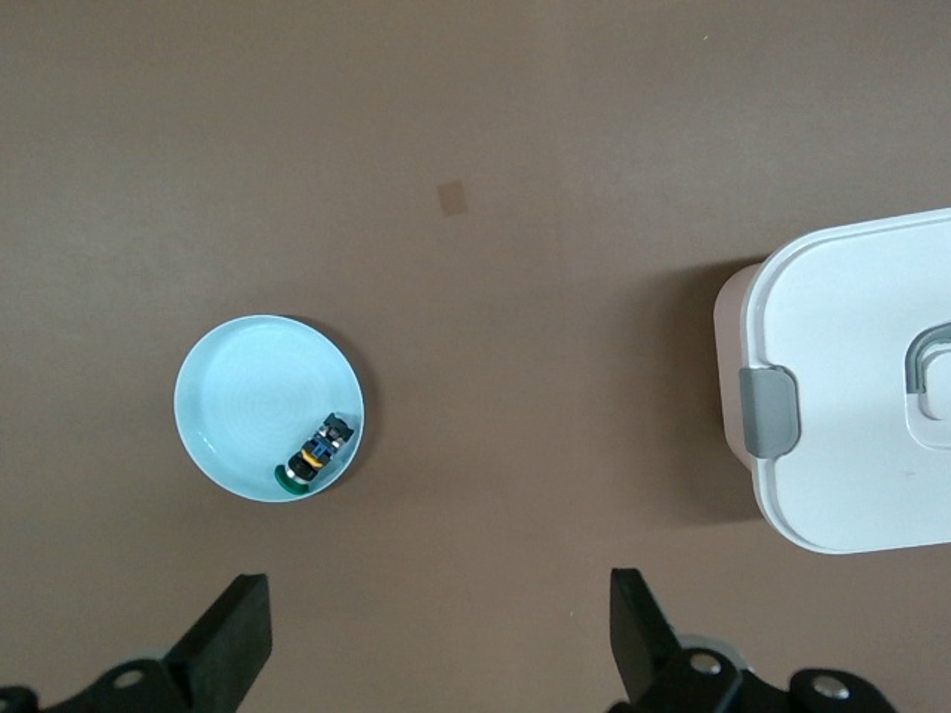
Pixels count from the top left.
[INFO] object width the light blue plate: 7 inches
